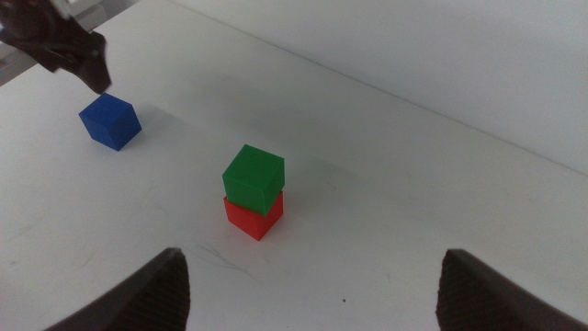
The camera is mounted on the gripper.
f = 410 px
(1) Compute the depth of the green cube seen at 254,179 in camera coordinates. A rough figure will do.
Solution: around 43 cm
(2) What is the lateral distance, with direction, from the gripper tips to the green cube seen at 254,179? A rough figure will do.
Solution: left 5 cm
